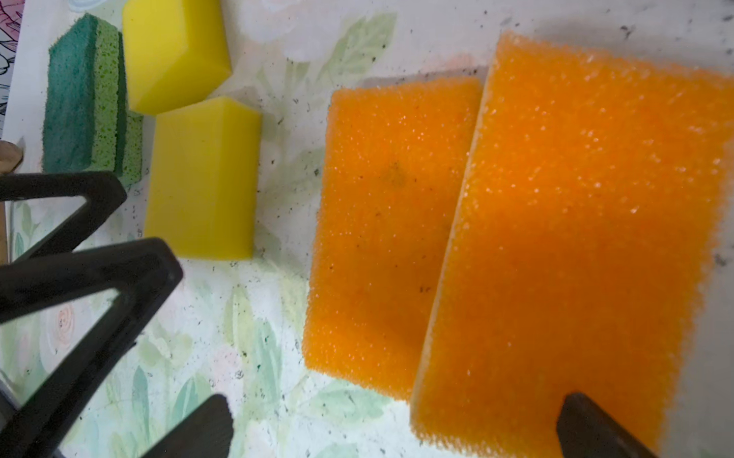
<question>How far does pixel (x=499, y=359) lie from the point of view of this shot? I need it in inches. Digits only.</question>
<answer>3.8</answer>
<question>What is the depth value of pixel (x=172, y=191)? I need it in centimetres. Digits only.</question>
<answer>21.5</answer>
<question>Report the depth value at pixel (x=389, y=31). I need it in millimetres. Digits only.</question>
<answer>167</answer>
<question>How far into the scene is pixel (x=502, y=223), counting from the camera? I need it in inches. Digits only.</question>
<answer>3.8</answer>
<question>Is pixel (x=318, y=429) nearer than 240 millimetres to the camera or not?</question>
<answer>Yes.</answer>
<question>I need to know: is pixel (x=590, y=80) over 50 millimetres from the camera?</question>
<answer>Yes.</answer>
